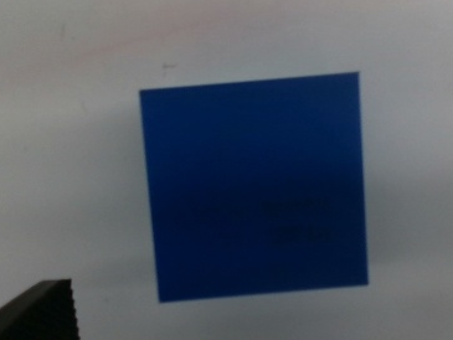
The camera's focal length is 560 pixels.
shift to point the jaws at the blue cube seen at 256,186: 1 centimeter left, then 2 centimeters up
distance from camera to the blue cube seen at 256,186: 13 centimeters
